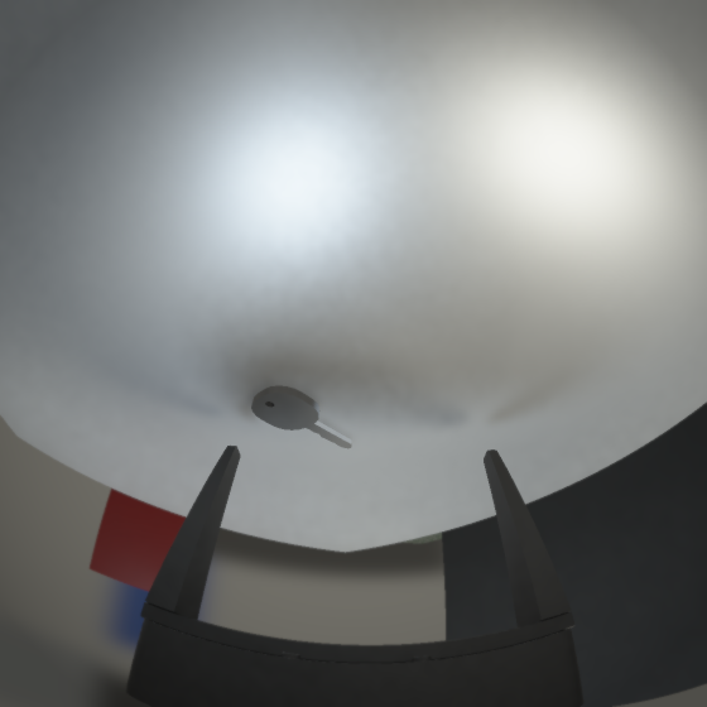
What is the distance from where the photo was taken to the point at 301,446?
0.161 metres

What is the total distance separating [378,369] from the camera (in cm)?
11.3

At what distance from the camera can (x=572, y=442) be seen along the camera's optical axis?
6.30 inches

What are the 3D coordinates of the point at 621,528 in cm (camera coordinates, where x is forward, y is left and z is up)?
(30.3, -40.6, -26.4)

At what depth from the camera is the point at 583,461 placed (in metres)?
0.186

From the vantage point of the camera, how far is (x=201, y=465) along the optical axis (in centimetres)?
19.6

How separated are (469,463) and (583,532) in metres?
0.415

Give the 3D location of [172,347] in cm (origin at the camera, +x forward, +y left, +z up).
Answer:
(10.9, 7.0, 0.2)

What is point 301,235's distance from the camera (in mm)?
76

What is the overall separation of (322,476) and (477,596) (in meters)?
0.537

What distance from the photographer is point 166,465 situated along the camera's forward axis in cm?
20.7

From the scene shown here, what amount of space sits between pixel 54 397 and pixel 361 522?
0.952ft

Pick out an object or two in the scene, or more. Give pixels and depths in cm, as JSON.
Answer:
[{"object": "key", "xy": [293, 413], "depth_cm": 13.0}]

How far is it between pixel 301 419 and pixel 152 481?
9.19 inches

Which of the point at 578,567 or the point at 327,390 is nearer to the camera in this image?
the point at 327,390

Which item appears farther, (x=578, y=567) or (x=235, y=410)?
(x=578, y=567)

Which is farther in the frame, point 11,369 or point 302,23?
point 11,369

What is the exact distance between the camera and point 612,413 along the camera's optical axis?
0.137 meters
